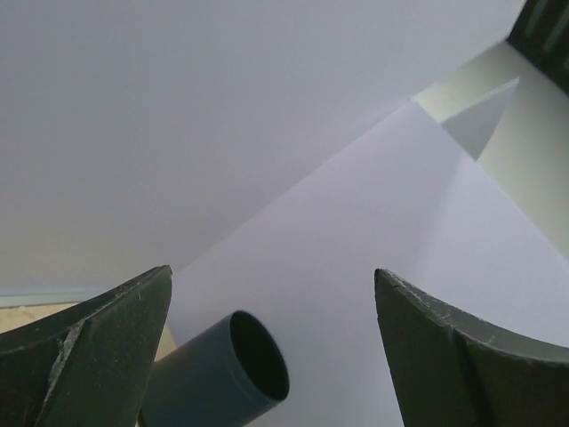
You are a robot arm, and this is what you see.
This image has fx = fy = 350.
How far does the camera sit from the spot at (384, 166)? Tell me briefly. 0.910 m from the camera.
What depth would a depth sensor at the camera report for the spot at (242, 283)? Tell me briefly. Around 0.990 m.
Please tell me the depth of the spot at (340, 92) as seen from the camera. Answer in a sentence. I'd say 0.753 m.
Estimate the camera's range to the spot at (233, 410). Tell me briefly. Roughly 0.701 m from the viewpoint.
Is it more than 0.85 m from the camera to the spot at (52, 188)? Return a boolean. False
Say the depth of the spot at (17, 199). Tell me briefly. 0.492 m or so.
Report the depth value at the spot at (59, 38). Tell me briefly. Around 0.356 m.
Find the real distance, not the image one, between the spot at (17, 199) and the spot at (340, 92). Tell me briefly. About 0.616 m.
